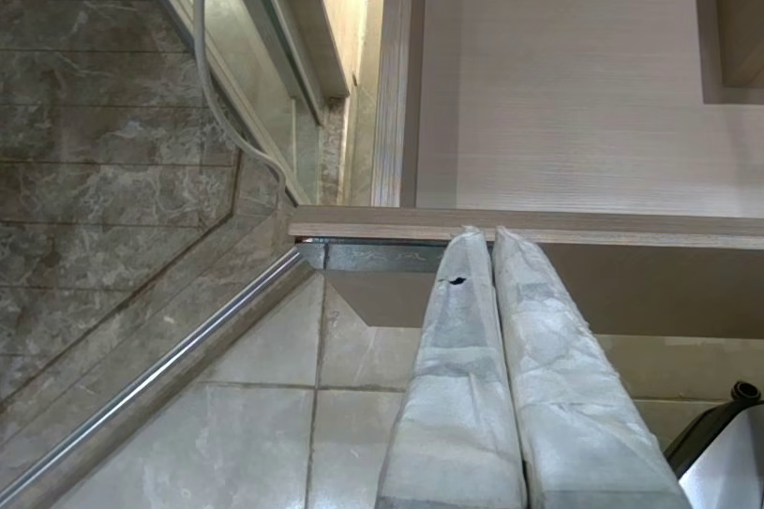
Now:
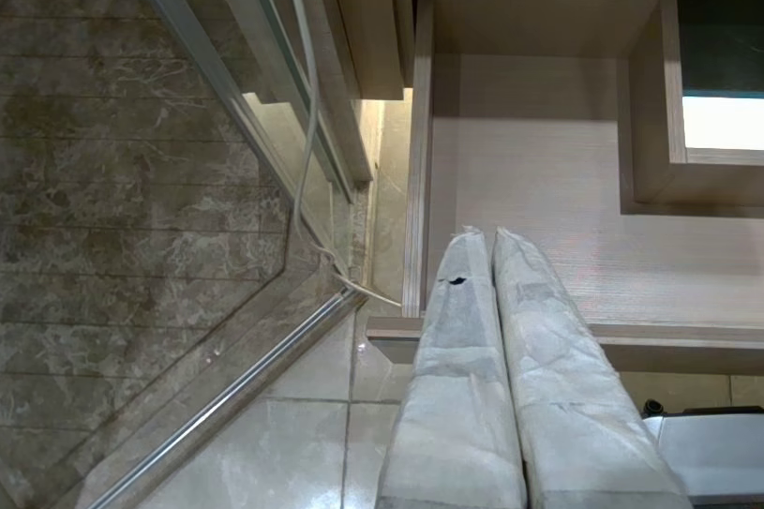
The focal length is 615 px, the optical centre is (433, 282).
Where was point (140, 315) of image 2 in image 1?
[40, 273]
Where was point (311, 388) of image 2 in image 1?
[266, 370]
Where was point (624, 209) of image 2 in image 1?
[708, 95]
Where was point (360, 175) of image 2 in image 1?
[333, 92]
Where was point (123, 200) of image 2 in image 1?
[24, 125]
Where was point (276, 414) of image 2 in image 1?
[217, 404]
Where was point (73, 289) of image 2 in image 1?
out of view
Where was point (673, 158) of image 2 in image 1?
out of view
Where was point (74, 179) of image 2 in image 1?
out of view
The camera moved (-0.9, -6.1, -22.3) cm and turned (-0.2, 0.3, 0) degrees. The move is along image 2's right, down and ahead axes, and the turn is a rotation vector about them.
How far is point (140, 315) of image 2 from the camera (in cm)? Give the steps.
Same point in image 1: (40, 273)
Lens distortion: small
Without the rotation = (40, 273) rotated by (0.2, -0.3, 0) degrees = (35, 271)
Disparity in x = 35 − 140 = -105 px
Pixels from centre = 35 − 433 = -398 px
Depth = (focal length × move right − pixels from centre × move ahead) / disparity = (615 × (-0.9) − (-398) × (-22.3)) / (-105) = (-553.5 − 8875.4) / (-105) = -9428.9 / (-105) = 89.8 cm
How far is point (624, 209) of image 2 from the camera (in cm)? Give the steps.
Same point in image 1: (708, 95)
Lens distortion: small
Without the rotation = (708, 95) rotated by (0.2, -0.3, 0) degrees = (704, 93)
Disparity in y = 93 − 209 = -116 px
Pixels from centre = 93 − 282 = -189 px
Depth = (focal length × move down − pixels from centre × move ahead) / disparity = (615 × (-6.1) − (-189) × (-22.3)) / (-116) = (-3751.5 − 4214.7) / (-116) = -7966.2 / (-116) = 68.7 cm
